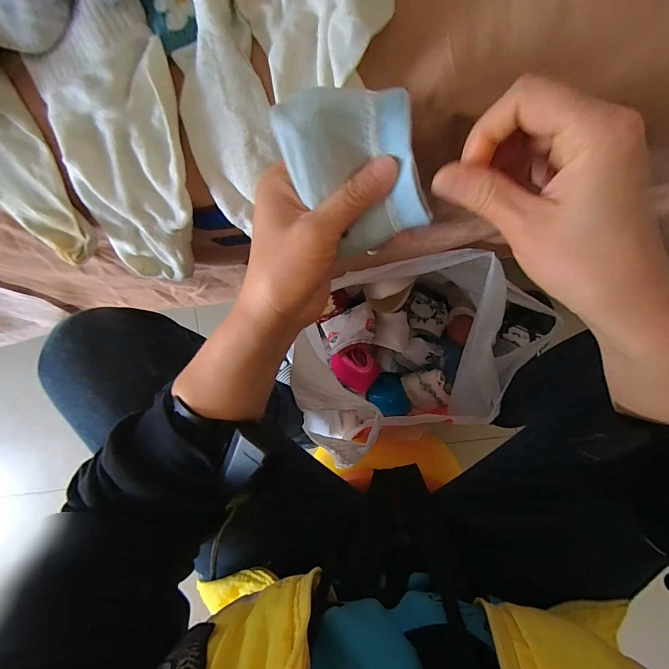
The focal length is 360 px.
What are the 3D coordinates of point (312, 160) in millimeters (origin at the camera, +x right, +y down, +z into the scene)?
(-11, -91, 197)

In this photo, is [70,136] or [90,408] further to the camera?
[90,408]

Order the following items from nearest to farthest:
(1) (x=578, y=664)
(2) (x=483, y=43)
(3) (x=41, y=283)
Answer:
(1) (x=578, y=664) < (2) (x=483, y=43) < (3) (x=41, y=283)

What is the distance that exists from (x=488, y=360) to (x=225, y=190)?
0.37 meters

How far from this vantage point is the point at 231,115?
0.24 metres

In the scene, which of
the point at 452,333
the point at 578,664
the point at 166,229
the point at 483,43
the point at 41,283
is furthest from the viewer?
the point at 452,333

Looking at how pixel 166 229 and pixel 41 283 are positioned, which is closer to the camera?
pixel 166 229

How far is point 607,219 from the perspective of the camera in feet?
0.53

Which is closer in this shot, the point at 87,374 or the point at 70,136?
the point at 70,136

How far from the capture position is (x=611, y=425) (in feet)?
0.98

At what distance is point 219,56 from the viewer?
0.23m

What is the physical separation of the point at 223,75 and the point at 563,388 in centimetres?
37.7

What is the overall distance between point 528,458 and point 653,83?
0.30 m

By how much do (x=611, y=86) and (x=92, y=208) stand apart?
358mm

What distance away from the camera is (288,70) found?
23.3 centimetres

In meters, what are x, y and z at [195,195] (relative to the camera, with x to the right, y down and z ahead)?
(-0.102, -0.101, 0.274)

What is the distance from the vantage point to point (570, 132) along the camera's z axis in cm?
16.1

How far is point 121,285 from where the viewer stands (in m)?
0.44

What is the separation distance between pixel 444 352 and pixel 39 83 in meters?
0.59

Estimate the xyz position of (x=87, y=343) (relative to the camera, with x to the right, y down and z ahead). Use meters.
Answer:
(-0.208, 0.010, 0.306)

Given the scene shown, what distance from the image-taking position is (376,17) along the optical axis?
0.683 ft

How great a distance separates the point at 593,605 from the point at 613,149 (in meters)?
0.36

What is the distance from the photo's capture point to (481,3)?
0.22 m
